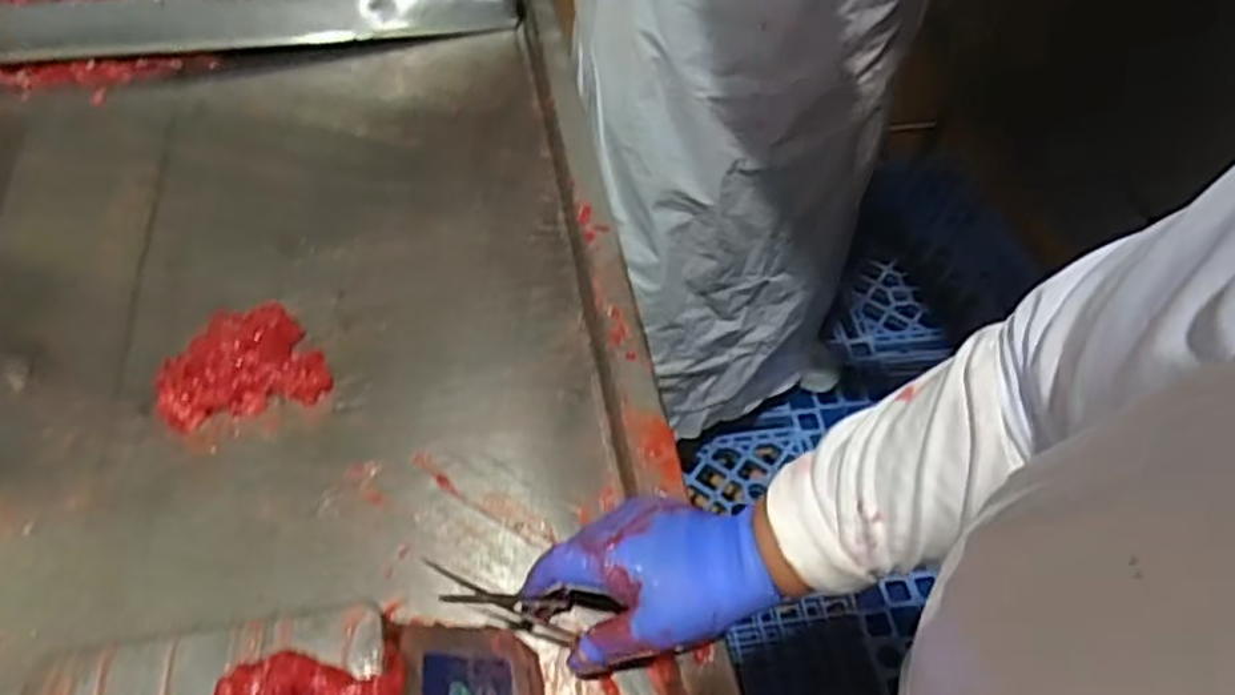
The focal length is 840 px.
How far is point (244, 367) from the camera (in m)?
0.679
